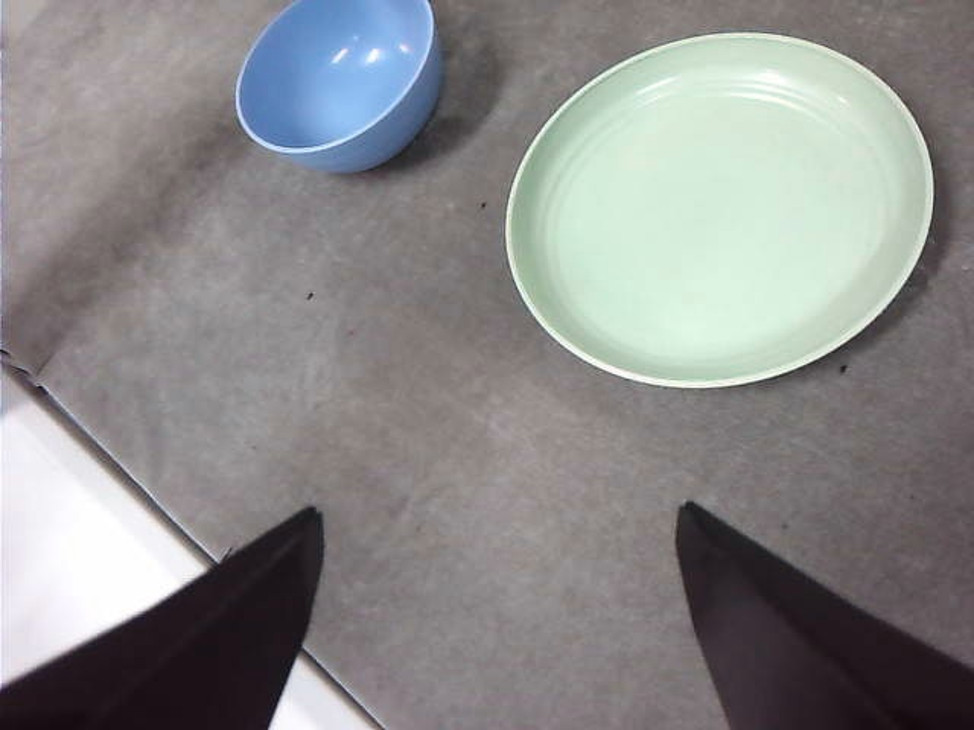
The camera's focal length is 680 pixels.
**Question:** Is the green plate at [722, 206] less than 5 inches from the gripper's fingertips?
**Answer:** No

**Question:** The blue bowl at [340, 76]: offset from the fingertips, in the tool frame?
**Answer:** 4.4 inches to the left, 3.3 inches up and 16.5 inches forward

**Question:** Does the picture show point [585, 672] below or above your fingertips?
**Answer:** Below

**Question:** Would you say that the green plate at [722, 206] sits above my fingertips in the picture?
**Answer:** Yes

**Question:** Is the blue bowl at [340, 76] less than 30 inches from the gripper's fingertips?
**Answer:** Yes

